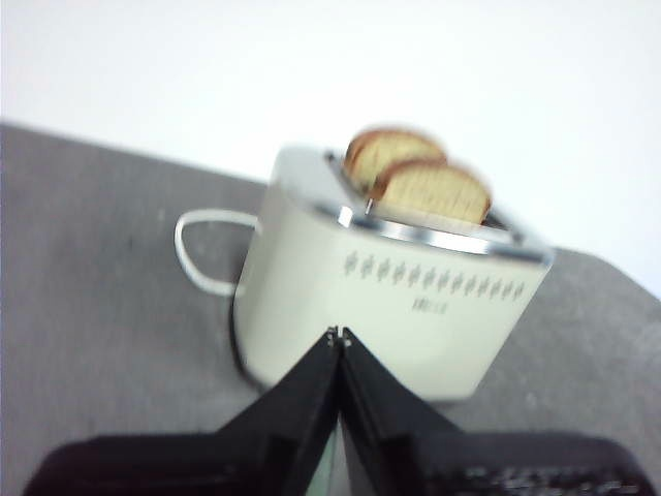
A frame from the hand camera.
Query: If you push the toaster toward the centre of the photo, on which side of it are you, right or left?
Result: Right
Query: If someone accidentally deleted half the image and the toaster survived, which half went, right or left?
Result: Left
